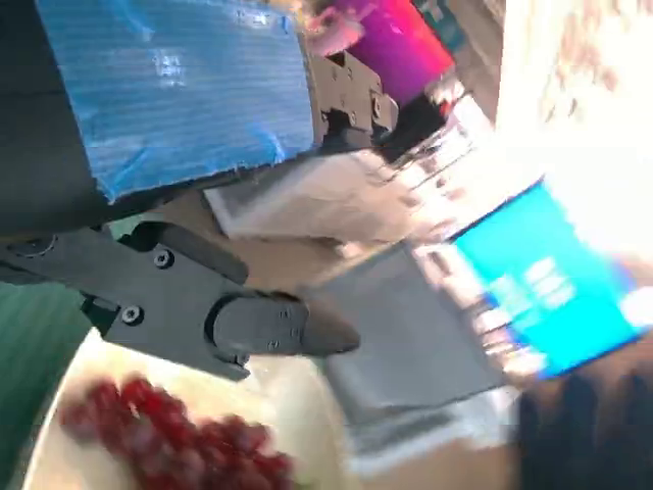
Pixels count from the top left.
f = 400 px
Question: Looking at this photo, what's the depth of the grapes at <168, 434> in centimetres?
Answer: 23.9

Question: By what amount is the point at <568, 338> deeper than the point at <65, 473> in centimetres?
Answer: 95.0

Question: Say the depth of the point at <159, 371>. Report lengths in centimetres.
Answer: 28.7

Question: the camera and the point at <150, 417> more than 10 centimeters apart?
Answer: yes

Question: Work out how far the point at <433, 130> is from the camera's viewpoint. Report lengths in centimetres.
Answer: 205.8

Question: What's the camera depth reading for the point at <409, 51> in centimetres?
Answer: 197.4

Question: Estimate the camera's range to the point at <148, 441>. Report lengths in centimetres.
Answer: 23.1

